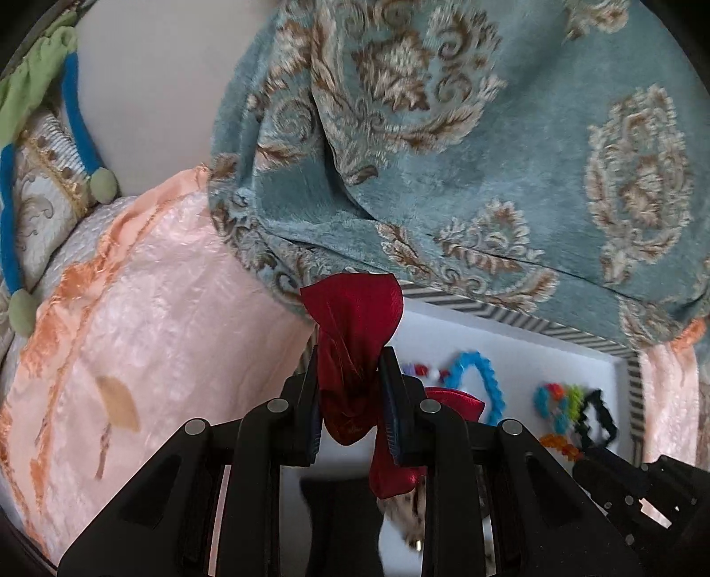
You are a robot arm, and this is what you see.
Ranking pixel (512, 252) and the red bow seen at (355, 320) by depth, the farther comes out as pixel (512, 252).
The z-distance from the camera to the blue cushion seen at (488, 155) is 19.6 centimeters.
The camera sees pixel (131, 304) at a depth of 20.3 centimeters.
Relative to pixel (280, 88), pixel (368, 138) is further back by 3.8 centimeters.
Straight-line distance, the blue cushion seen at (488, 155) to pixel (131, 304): 35.9 centimeters.
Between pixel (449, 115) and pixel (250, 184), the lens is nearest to pixel (449, 115).
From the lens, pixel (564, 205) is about 19.4 centimeters away.
